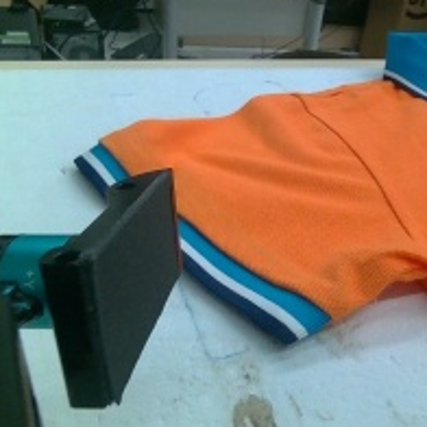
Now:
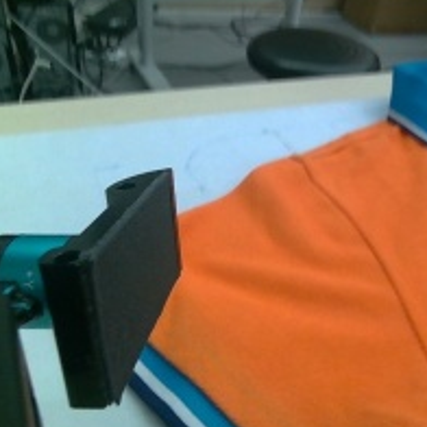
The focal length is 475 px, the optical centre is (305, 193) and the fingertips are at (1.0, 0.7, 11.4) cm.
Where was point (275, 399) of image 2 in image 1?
[257, 238]
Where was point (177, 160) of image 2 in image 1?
[186, 94]
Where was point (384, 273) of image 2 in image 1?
[368, 172]
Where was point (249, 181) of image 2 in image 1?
[249, 106]
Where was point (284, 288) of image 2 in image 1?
[274, 174]
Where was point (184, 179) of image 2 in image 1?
[191, 107]
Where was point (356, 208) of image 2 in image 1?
[347, 131]
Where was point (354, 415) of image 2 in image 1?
[327, 253]
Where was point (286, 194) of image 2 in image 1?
[283, 116]
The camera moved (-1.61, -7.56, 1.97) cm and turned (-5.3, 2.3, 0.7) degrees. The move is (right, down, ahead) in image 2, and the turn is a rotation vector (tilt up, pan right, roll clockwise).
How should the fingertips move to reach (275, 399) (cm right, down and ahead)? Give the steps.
In image 1: (257, 238)
Lens distortion: small
With the camera's turn undone = (257, 238) rotated by (5.3, -2.3, -0.7) degrees = (238, 195)
Parallax in y = 195 - 399 = -204 px
Pixels from centre = 195 - 193 = 2 px
Depth = (focal length * move down - pixels from centre * move ahead) / parallax = (475 * (-7.56) - 2 * 1.97) / (-204) = (-3591 - 3.94) / (-204) = -3594.94 / (-204) = 17.6 cm
Right of the camera = (x - centre x) * depth / focal length = (275 - 305) * 17.6 / 475 = -1.1 cm
Down from the camera = (y - centre y) * depth / focal length = (399 - 193) * 17.6 / 475 = 7.6 cm
Offset = (right, down, depth) - fingertips = (-1.1, 7.6, 17.6) - (1.0, 0.7, 11.4) = (-2.1, 6.9, 6.2) cm
Is that point where the fingertips would close? no
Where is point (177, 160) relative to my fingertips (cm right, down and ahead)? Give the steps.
In image 1: (186, 94)
Lens distortion: small
With the camera's turn undone = (186, 94) rotated by (5.3, -2.3, -0.7) degrees = (161, 47)
Parallax in y = 47 - 160 = -113 px
Pixels from centre = 47 - 193 = -146 px
Depth = (focal length * move down - pixels from centre * move ahead) / parallax = (475 * (-7.56) - (-146) * 1.97) / (-113) = (-3591 - (-287.62)) / (-113) = -3303.38 / (-113) = 29.2 cm
Right of the camera = (x - centre x) * depth / focal length = (177 - 305) * 29.2 / 475 = -7.9 cm
Down from the camera = (y - centre y) * depth / focal length = (160 - 193) * 29.2 / 475 = -2.0 cm
Offset = (right, down, depth) - fingertips = (-7.9, -2.0, 29.2) - (1.0, 0.7, 11.4) = (-8.9, -2.7, 17.8) cm
Is that point where the fingertips would close? no
